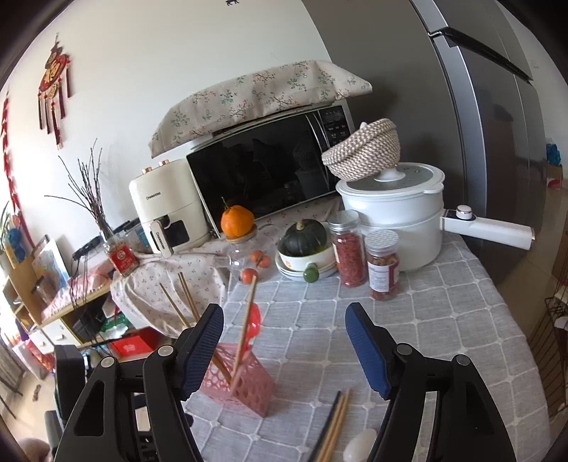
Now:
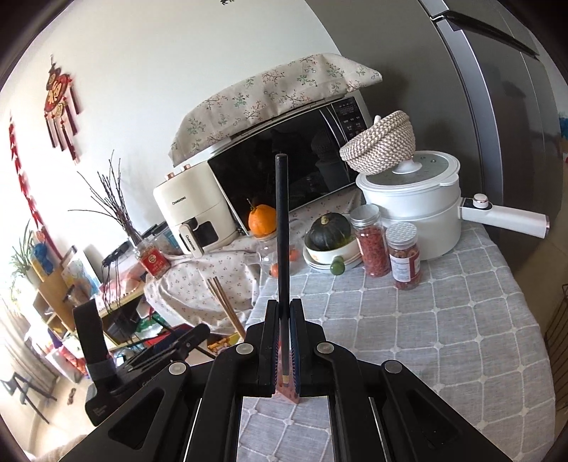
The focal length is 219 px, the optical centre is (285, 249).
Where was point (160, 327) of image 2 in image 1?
[124, 328]
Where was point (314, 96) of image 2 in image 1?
[302, 100]
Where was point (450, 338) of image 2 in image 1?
[432, 350]
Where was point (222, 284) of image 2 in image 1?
[189, 288]
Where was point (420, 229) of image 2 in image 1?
[401, 237]
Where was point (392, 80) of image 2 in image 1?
[383, 93]
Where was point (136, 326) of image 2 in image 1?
[101, 326]
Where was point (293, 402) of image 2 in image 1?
[258, 416]
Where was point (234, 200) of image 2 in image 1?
[209, 200]
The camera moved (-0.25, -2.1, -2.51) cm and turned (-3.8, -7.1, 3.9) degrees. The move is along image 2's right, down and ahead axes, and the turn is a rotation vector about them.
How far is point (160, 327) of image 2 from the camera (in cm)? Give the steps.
Match in image 1: (124, 328)
Lens distortion: too large to triangulate
Estimated depth ~ 80.0 cm
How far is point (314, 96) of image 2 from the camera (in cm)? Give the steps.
Match in image 1: (302, 100)
Lens distortion: too large to triangulate
Estimated depth ~ 44.9 cm
